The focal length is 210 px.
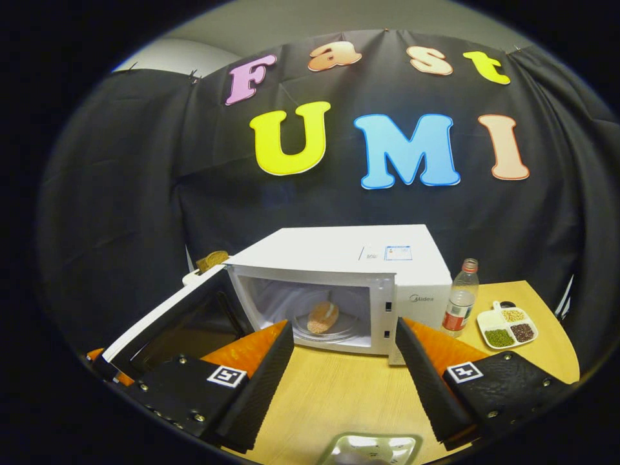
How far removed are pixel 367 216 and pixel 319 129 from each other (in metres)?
0.39

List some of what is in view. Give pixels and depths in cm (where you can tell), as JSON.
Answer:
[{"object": "white microwave", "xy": [340, 255], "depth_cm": 34.9}, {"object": "clear tray", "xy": [369, 449]}, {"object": "plastic bottle", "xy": [460, 297], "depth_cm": 30.7}]

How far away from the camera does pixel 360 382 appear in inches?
11.08

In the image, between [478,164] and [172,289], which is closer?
[478,164]

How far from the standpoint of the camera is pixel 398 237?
400 mm

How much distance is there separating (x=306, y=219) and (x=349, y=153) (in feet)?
0.98

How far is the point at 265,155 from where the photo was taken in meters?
0.72

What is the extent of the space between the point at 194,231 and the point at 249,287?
694 mm

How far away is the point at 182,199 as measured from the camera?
897mm

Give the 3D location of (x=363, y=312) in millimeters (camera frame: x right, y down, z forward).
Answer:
(117, 209, 430)

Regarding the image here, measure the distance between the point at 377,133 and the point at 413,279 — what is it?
1.847ft

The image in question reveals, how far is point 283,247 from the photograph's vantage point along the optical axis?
422mm

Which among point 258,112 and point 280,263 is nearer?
point 280,263

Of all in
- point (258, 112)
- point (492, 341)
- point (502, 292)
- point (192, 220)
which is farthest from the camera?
point (192, 220)

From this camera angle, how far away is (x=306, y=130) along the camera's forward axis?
25.89 inches

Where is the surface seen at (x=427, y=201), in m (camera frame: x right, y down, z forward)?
(0.359, -0.112, 0.560)

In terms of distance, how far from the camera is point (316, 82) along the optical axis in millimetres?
607

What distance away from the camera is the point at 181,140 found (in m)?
0.85
